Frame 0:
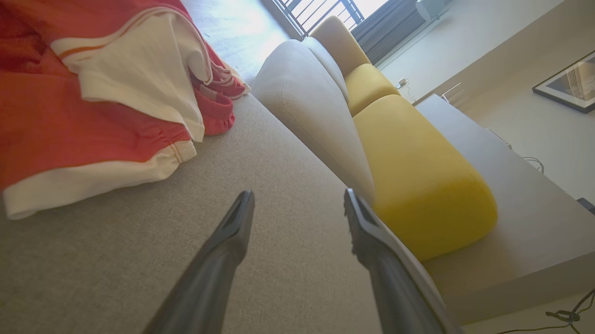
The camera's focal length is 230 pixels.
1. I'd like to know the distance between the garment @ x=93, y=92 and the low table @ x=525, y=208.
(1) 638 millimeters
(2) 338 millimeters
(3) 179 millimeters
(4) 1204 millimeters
4
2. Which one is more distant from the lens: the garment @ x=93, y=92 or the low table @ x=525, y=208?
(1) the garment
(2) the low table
2
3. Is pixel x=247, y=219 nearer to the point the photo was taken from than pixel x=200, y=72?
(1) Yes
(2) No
1
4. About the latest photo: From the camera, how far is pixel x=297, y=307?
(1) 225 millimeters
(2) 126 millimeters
1
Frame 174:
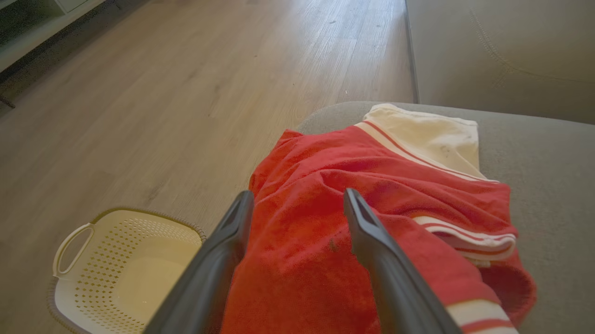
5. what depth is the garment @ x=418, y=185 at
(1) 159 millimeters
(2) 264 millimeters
1
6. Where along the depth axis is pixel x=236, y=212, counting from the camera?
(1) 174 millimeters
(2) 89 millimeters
2
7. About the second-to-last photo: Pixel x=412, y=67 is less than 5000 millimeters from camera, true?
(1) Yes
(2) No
1
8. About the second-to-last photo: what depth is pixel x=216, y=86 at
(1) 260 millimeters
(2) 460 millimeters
1
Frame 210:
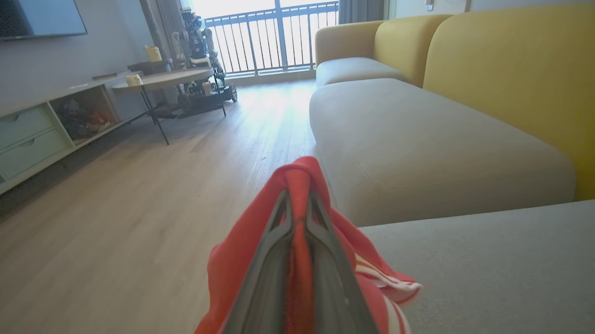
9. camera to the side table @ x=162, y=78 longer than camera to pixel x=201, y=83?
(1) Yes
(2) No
2
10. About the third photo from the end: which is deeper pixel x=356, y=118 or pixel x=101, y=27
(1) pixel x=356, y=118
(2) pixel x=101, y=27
1
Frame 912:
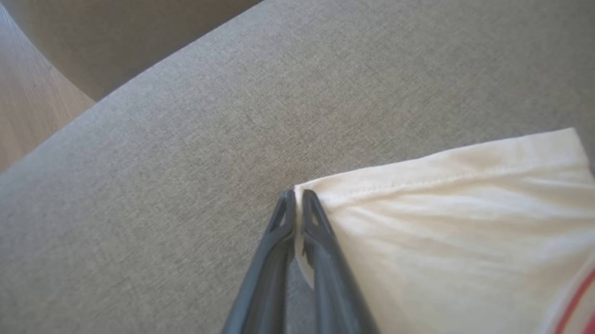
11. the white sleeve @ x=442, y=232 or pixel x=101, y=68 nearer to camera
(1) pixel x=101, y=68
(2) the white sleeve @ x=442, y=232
2
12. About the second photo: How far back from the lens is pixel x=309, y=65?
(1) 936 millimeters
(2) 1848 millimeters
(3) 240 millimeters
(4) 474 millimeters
1
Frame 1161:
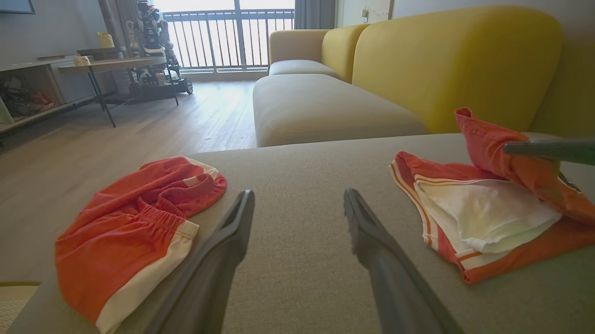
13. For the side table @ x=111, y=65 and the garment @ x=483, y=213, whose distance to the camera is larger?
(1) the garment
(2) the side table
2
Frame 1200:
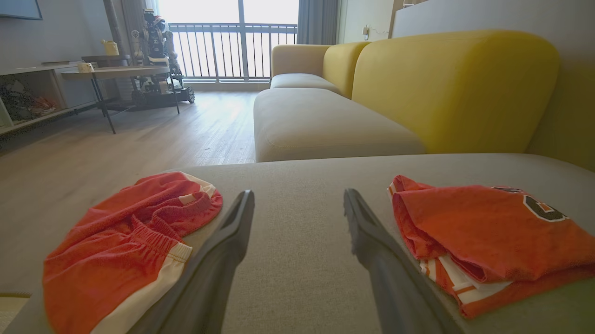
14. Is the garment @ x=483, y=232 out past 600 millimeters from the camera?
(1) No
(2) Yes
1
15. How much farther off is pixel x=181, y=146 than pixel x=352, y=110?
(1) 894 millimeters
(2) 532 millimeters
2
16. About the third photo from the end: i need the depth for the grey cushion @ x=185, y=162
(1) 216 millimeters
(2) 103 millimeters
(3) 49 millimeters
2
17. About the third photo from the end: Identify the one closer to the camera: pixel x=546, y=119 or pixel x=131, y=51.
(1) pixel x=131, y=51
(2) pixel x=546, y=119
2
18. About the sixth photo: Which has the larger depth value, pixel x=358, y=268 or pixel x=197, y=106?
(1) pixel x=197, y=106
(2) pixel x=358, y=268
1
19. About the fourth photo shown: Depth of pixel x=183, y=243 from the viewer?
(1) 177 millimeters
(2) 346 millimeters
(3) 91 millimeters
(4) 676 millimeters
3
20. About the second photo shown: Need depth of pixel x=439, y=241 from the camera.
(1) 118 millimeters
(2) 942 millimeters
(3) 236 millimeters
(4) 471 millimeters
1
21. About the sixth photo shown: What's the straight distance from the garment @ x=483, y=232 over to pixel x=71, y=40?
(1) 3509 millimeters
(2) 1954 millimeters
1
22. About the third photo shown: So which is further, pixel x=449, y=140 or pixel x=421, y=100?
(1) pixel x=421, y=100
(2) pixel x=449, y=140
1
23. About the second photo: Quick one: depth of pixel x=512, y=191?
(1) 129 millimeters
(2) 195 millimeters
2
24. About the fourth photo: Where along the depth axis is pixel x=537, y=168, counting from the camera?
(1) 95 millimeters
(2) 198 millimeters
1
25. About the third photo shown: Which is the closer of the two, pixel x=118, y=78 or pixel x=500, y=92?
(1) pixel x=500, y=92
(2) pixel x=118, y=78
1
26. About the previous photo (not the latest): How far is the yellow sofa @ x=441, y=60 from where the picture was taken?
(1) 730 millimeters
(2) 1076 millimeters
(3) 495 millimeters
1
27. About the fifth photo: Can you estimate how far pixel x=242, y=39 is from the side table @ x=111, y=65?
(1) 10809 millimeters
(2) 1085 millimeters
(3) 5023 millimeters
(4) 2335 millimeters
4
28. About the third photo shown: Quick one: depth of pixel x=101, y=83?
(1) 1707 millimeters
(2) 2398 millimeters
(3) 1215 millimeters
1
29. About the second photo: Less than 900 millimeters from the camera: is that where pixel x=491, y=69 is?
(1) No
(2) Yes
2
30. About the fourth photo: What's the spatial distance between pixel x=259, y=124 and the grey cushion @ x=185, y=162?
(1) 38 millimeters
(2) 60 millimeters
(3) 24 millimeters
1
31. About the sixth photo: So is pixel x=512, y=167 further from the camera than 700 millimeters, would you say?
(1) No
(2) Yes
1
